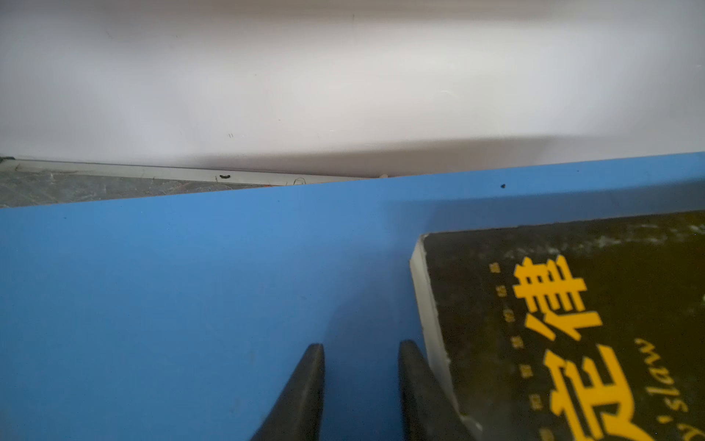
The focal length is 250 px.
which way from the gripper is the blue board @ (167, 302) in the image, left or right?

left

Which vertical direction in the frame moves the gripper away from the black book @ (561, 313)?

down

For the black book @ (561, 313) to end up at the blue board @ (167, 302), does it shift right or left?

left

